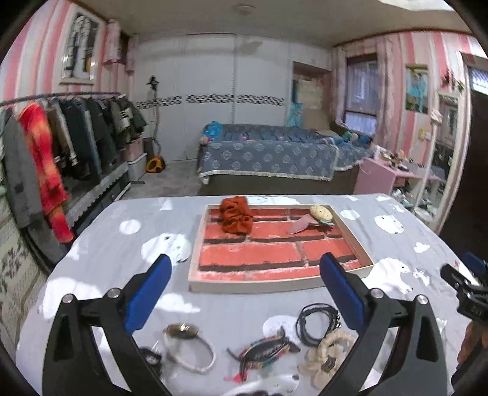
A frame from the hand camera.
From the image, the width of the orange scrunchie at pixel (236, 215) is estimated at 7.1cm.
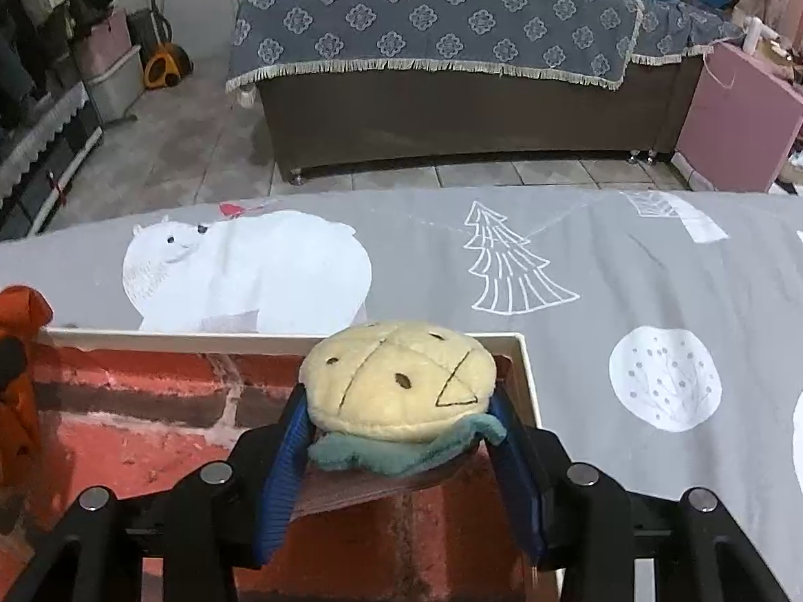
From the image, the width of the plush burger hair clip at pixel (395, 395) is estimated at 5.0cm.
